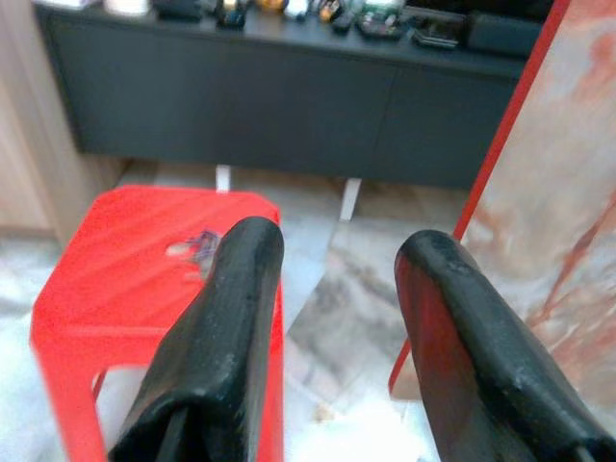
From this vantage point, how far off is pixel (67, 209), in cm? Pixel (67, 209) sits about 100.3 cm away.
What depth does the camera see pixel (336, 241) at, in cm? 125.5 cm from the camera.
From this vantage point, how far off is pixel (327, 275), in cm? About 113.7 cm from the camera.
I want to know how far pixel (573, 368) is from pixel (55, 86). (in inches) Straight line: 46.2 in.
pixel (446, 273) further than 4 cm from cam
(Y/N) Y
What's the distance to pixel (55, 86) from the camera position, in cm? I'd estimate 90.9 cm.
